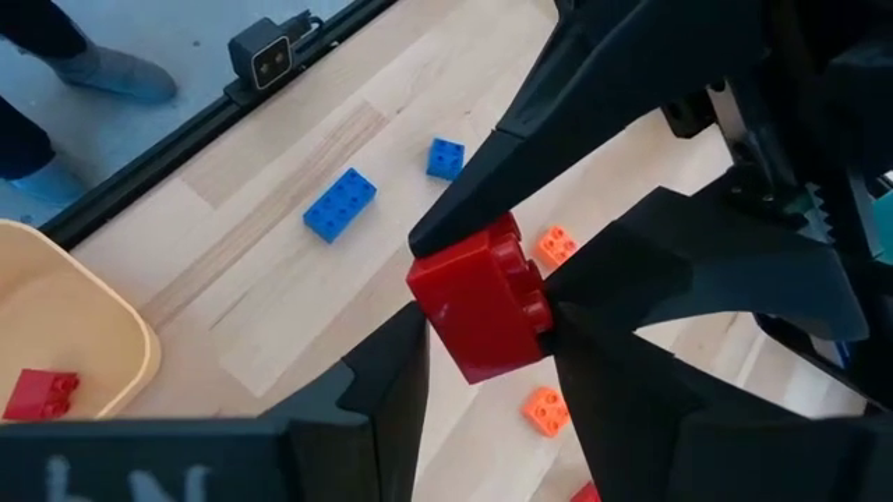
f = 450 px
> i wonder if the red block at column 486, row 296 is wider than 12 mm
yes
> What's farther from the viewpoint: the red block at column 486, row 296 or the yellow bin at column 70, row 335?
the yellow bin
